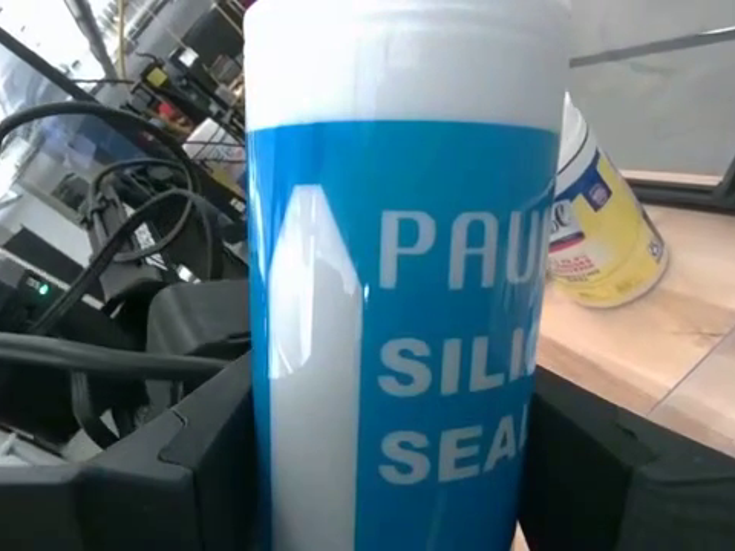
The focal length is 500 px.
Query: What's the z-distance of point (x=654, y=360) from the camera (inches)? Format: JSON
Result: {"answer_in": 18.4}
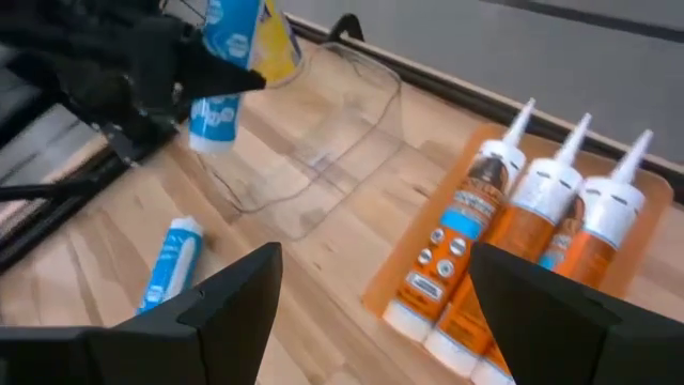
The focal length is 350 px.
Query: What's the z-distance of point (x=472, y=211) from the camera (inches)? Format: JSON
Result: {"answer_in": 13.5}
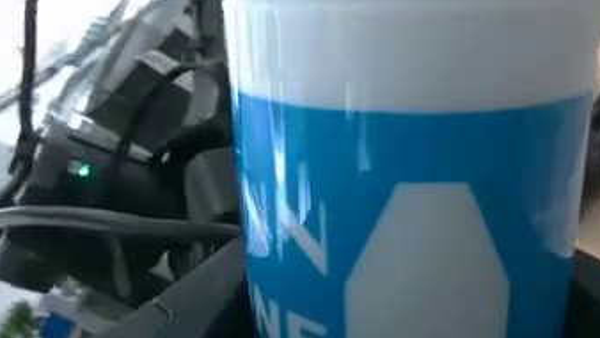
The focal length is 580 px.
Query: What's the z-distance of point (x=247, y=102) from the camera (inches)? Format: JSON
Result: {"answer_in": 2.9}
